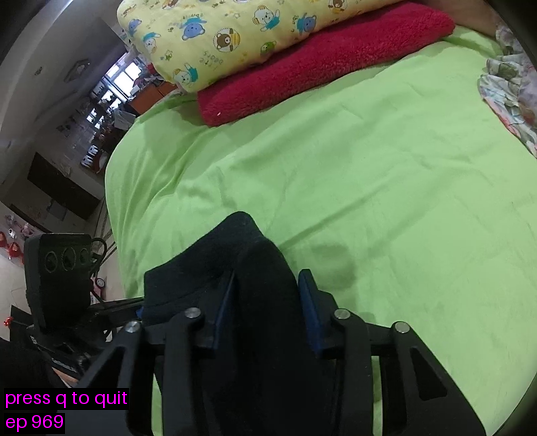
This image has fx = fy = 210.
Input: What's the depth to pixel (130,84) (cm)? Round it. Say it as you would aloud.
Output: two hundred eighty-six centimetres
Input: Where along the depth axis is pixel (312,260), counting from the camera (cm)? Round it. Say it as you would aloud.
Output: thirteen centimetres
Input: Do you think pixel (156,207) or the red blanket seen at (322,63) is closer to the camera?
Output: the red blanket seen at (322,63)
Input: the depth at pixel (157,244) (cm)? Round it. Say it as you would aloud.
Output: twenty-two centimetres
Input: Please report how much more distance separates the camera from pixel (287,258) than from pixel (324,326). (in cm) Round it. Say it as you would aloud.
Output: seven centimetres
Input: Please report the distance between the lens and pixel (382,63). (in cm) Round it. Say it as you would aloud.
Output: seventeen centimetres
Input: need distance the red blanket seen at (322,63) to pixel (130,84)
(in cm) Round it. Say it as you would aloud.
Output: four hundred seventy-four centimetres
